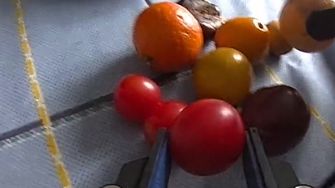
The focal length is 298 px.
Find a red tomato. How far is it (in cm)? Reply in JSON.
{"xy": [206, 136], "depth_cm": 10.8}
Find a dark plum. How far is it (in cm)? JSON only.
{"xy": [275, 118], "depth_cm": 14.7}
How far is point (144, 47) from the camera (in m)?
0.177
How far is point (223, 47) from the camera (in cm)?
19.8
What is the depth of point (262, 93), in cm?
16.1
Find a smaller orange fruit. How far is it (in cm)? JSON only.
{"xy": [241, 38], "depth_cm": 19.2}
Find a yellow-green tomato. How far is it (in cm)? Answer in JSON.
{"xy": [222, 75], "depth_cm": 16.8}
